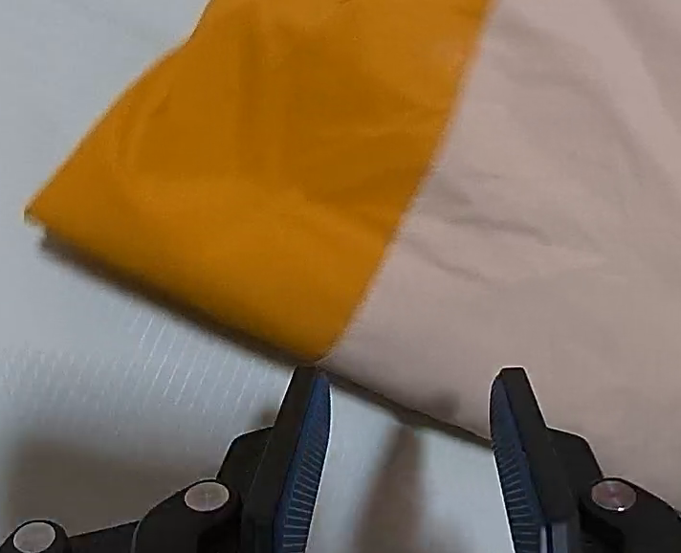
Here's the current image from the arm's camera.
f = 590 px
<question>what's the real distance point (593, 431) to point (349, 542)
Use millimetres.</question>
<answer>86mm</answer>
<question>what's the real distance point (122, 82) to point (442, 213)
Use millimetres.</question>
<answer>120mm</answer>
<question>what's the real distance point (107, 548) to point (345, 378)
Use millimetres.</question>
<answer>112mm</answer>
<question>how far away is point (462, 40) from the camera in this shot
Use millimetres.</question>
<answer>178mm</answer>
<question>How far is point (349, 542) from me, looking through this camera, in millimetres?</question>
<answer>175mm</answer>
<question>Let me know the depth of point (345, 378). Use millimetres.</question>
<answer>181mm</answer>
